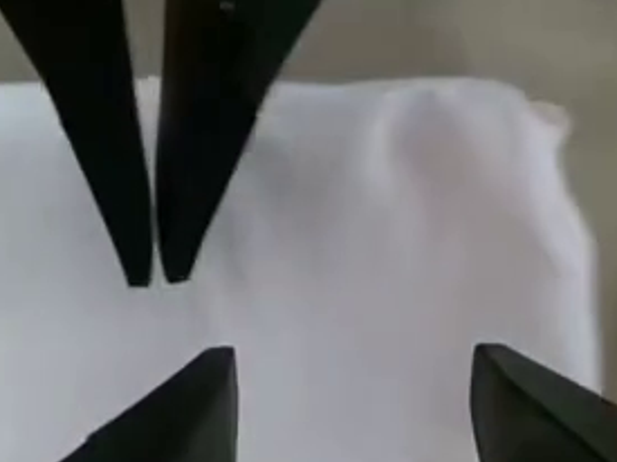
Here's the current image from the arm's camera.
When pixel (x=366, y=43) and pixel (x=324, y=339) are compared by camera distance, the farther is pixel (x=366, y=43).
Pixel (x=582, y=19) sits 19 centimetres from the camera.
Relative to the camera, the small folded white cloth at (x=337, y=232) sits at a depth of 16 centimetres.
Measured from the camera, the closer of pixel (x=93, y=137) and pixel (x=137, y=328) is pixel (x=93, y=137).
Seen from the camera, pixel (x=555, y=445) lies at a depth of 8 centimetres.
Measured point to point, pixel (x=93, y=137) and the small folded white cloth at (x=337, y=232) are 7 centimetres apart.
